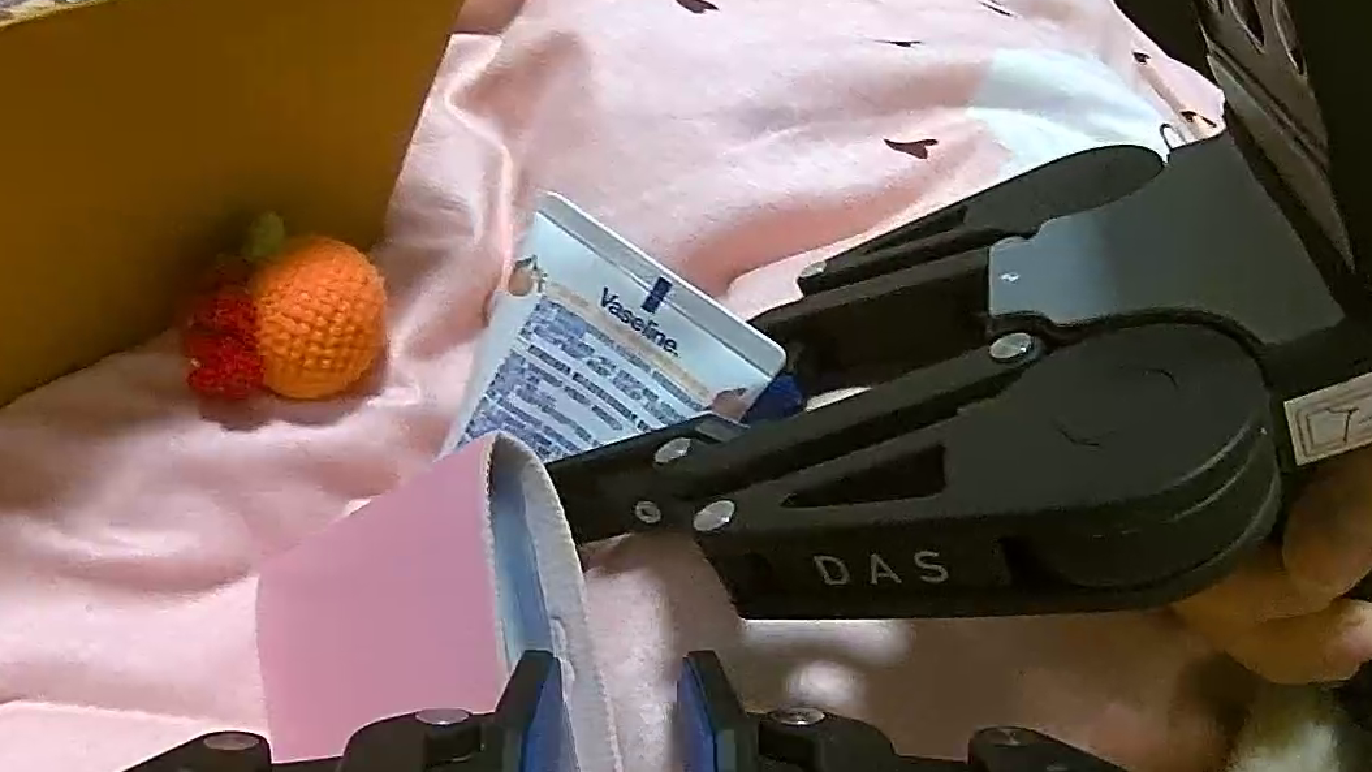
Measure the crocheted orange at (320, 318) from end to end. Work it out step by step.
Actual span ≈ 4.2 cm
Endpoints: (310, 236), (331, 395)
Apparent span = sqrt((331 - 310)^2 + (395 - 236)^2) = 160 px
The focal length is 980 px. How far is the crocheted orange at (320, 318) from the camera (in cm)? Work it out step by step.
Distance = focal length * actual span / apparent span = 980 * 4.2 / 160 = 25.7 cm
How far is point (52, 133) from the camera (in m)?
0.165
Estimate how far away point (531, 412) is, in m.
0.196
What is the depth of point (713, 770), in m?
0.100
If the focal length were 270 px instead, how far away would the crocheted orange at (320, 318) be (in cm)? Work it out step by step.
Distance = focal length * actual span / apparent span = 270 * 4.2 / 160 = 7.1 cm
